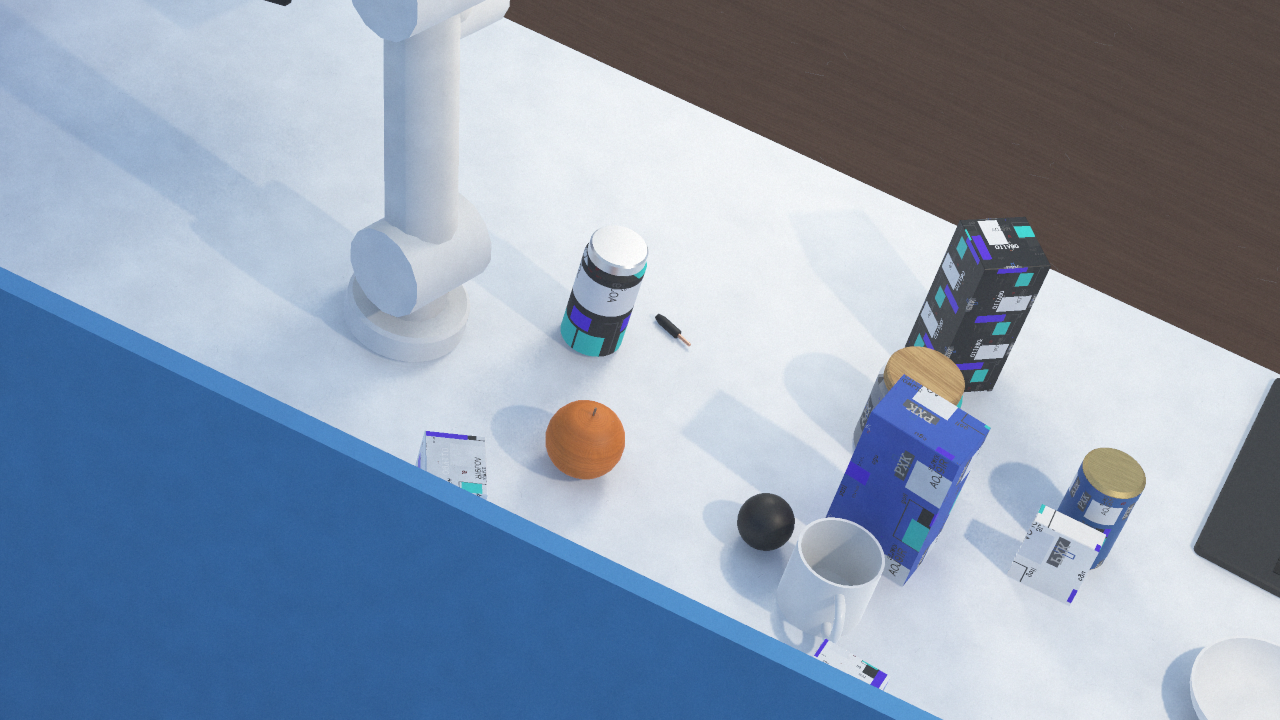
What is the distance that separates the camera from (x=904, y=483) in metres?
2.842

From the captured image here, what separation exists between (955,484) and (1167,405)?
17.55 inches

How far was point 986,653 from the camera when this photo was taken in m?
2.889

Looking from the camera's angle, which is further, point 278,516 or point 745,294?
point 745,294

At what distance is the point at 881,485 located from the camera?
2860 millimetres

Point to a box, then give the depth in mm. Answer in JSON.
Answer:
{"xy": [1056, 554], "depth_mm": 2921}

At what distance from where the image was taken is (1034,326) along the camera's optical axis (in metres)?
3.226

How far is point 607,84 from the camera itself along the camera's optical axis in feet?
10.939

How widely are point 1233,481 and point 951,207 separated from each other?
1315 mm

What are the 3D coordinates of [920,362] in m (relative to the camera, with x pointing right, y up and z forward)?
(0.282, -0.003, 2.979)

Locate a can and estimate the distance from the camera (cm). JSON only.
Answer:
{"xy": [1104, 494], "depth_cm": 290.9}

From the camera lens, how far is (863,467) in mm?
2860

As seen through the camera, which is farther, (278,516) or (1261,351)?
(1261,351)

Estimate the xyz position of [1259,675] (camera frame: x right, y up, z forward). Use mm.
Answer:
(614, -313, 2936)

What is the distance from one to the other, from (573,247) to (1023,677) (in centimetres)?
67.0

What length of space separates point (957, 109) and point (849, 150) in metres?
0.226

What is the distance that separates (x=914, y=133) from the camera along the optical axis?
4.469m

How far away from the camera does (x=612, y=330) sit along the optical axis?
300.7cm

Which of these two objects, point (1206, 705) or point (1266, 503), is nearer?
point (1206, 705)
